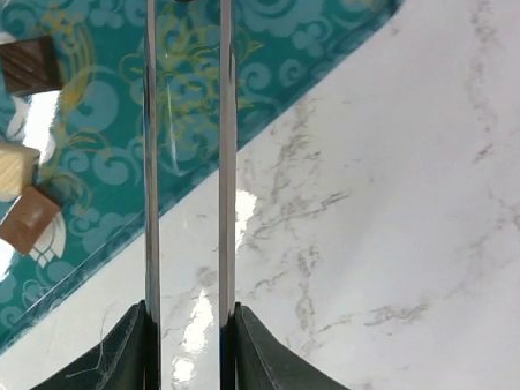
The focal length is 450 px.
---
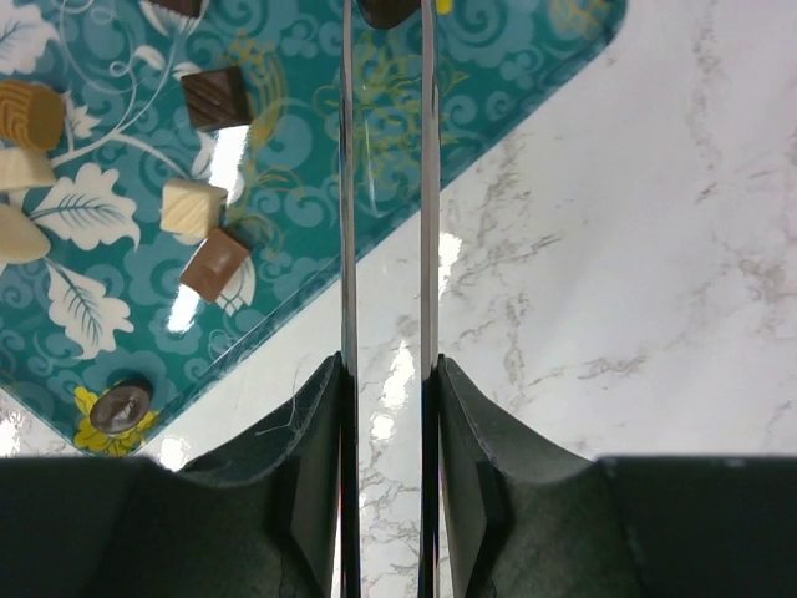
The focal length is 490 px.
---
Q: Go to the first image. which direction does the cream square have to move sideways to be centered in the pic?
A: Right.
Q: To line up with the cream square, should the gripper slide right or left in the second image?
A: Left.
